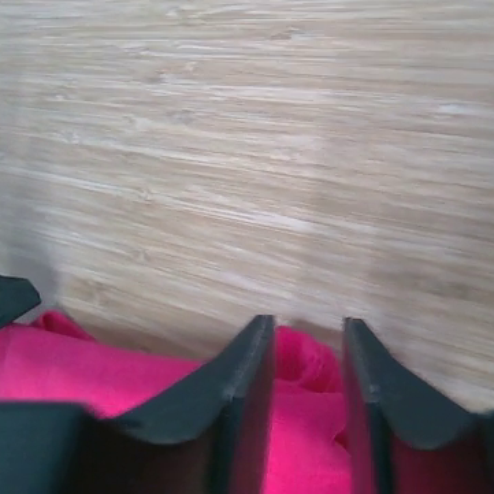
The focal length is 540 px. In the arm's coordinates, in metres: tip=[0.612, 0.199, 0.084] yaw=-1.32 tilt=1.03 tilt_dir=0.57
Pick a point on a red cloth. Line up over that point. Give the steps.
Red cloth: pixel (47, 360)
Going straight down, the gripper lands at: (380, 324)
Error right in the picture ≈ -0.150 m
Error up in the picture ≈ -0.019 m
Picture right, in the arm's axes = (cos(yaw), sin(yaw)) = (cos(-1.32), sin(-1.32)) = (0.248, -0.969)
Picture up, in the arm's axes = (-sin(yaw), cos(yaw)) = (0.969, 0.248)
Move = error right × picture right + error up × picture up = -0.150 × (0.248, -0.969) + (-0.019) × (0.969, 0.248) = (-0.056, 0.141) m
Target = tip + move = (0.612, 0.199) + (-0.056, 0.141) = (0.556, 0.340) m
Length of the move = √((-0.056)² + 0.141²) = 0.152 m
Lined up before moving (within 0.02 m)? 0.152 ≥ 0.02, so no
